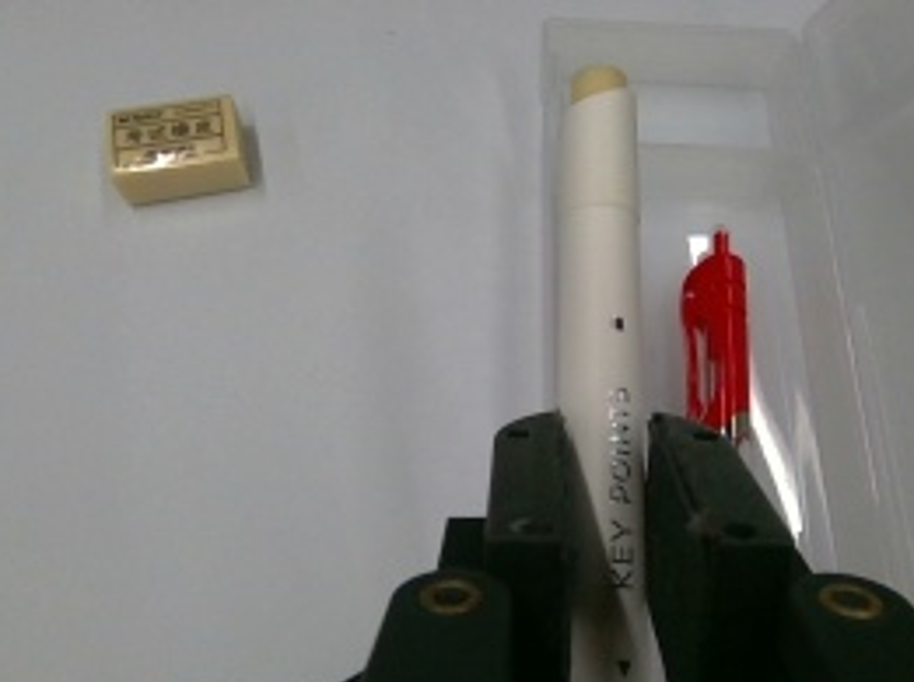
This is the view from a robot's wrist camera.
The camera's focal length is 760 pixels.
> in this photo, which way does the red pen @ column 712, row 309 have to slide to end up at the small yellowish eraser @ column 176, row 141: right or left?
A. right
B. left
B.
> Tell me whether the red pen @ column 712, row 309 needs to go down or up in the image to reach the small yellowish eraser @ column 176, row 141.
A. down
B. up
B.
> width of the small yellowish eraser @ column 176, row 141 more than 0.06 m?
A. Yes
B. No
B.
